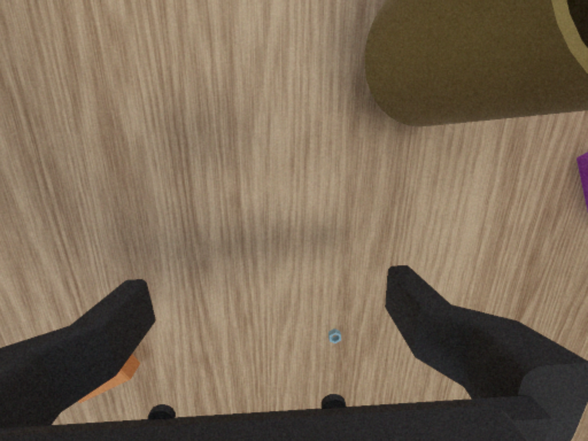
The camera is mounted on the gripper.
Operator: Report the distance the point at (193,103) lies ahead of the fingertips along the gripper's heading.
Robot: About 3.0 in.
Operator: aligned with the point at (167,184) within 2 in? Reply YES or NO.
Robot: NO.
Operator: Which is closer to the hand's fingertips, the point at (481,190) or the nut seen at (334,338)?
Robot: The nut seen at (334,338).
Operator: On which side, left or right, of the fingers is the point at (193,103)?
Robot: Left.
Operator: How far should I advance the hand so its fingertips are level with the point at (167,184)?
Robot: About 3.0 in.
